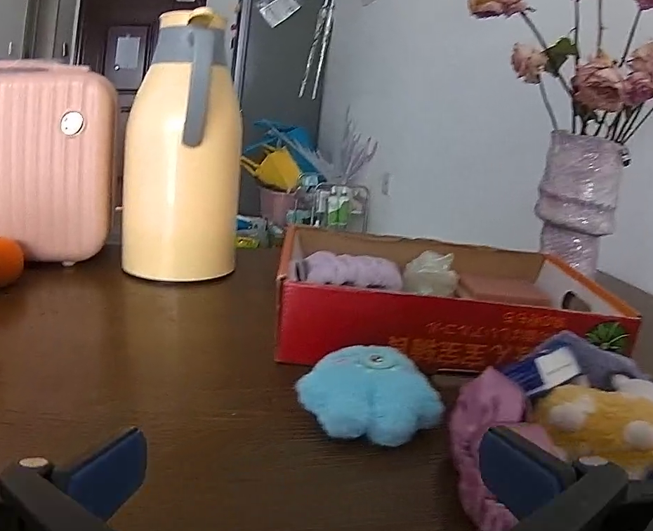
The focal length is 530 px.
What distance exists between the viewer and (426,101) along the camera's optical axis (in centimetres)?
177.5

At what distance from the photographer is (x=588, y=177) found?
705 mm

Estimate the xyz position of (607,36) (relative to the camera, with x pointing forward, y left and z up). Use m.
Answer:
(0.905, -0.583, 0.486)

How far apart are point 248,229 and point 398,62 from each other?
1385mm

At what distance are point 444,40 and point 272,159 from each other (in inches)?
53.44

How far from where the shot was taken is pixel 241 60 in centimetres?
295.1

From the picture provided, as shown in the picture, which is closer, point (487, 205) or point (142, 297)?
point (142, 297)

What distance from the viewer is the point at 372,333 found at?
1.325 feet

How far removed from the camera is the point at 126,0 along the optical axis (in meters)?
4.06

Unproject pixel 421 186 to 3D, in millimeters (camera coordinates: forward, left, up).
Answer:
(1815, -333, 279)

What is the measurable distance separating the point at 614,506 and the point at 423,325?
32.7 cm

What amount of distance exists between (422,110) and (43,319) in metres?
1.63

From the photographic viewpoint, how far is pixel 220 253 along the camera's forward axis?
1.952 ft

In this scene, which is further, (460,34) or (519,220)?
(460,34)

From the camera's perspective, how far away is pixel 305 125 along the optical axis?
315.0 centimetres

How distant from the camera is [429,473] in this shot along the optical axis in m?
0.29

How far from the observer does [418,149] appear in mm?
1848

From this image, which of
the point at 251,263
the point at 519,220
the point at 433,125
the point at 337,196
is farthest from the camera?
the point at 337,196

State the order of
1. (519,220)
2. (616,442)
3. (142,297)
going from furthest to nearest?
(519,220) > (142,297) > (616,442)

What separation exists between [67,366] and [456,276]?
16.18 inches

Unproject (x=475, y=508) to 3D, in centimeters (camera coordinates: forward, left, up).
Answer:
(24.3, -7.8, -12.4)

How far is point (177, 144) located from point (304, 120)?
2.72 m
